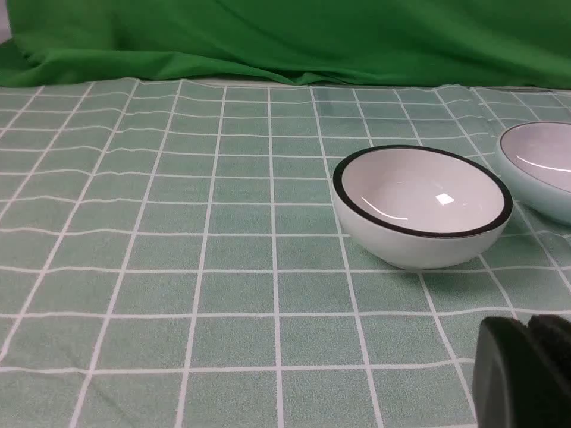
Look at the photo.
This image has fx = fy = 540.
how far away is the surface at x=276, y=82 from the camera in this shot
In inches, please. 24.0in
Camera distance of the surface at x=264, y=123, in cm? 52.2cm
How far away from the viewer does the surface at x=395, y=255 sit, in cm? 31.1cm
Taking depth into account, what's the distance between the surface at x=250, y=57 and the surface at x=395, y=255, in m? 0.372m
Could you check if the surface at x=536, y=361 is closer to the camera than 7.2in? yes
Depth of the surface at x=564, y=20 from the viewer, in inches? 23.8in
